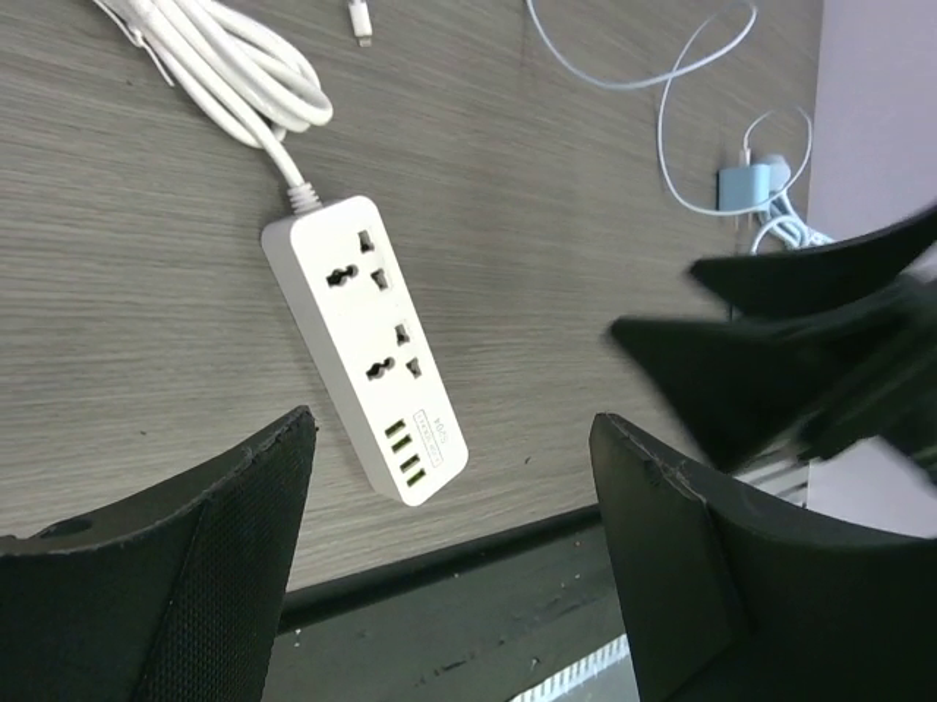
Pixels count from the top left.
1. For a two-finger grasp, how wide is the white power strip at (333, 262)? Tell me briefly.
I'd say 0.055 m.
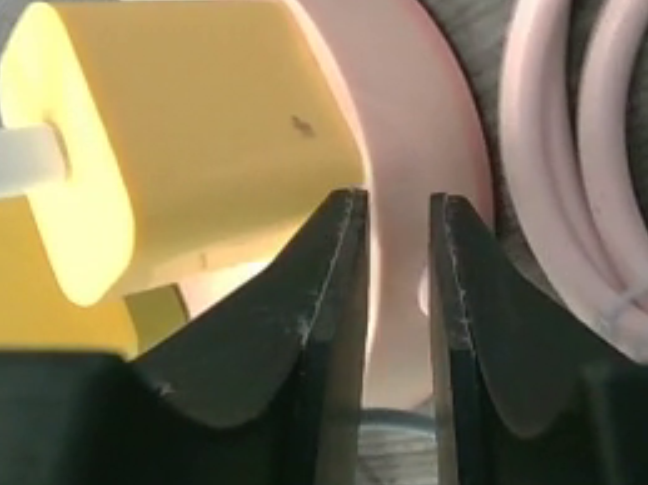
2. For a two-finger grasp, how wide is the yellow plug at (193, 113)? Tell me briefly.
I'd say 0.041 m.
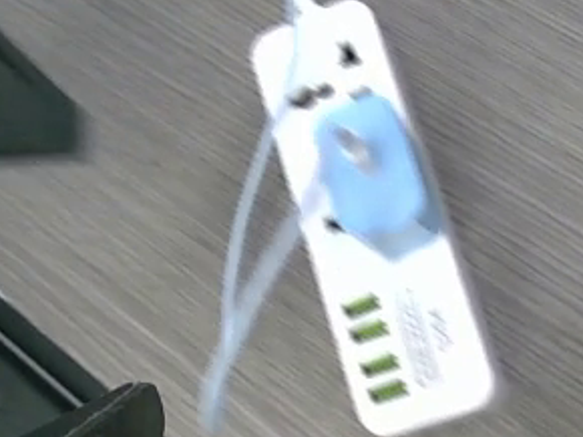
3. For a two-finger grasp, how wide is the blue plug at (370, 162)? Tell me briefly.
I'd say 0.029 m.
